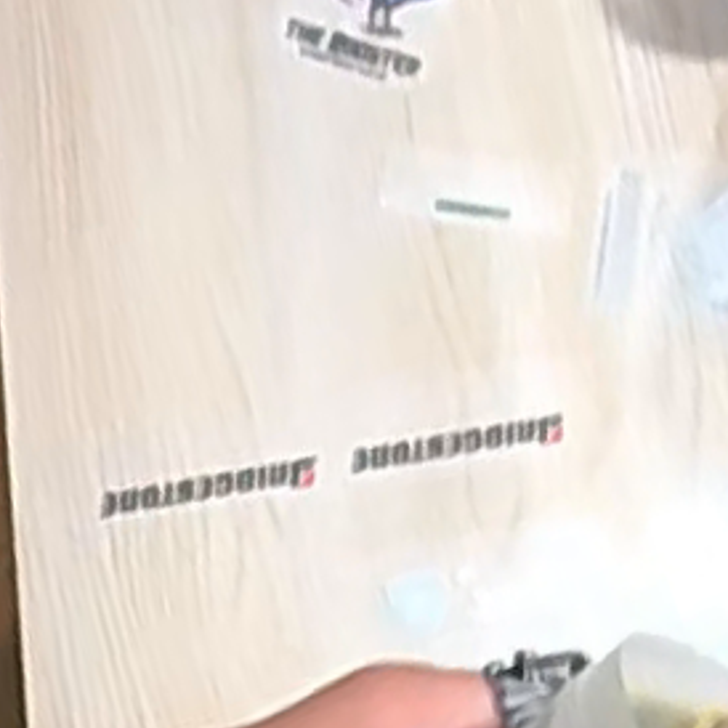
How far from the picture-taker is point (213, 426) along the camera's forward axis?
70.5 centimetres

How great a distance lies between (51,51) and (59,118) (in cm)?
3.5

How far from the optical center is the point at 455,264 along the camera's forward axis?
0.733 m

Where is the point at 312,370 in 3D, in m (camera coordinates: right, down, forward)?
(-0.023, 0.003, 0.713)

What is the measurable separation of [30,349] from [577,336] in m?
0.249

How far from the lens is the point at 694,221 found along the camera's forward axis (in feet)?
2.419

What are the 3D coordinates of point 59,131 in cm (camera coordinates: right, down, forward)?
(-14.5, -11.1, 76.4)

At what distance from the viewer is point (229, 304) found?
0.732 metres

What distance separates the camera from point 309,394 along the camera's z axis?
70.6 centimetres

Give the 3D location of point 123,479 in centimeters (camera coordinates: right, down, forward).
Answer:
(-10.7, 5.2, 69.9)

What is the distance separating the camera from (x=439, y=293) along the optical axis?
0.723 m

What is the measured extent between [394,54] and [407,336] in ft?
0.501

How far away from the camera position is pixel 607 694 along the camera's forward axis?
20.4 centimetres

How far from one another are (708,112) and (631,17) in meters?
0.065

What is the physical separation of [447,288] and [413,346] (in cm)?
3.5

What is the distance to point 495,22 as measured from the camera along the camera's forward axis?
0.786 m

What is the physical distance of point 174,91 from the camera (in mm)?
771

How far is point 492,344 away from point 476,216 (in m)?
0.071
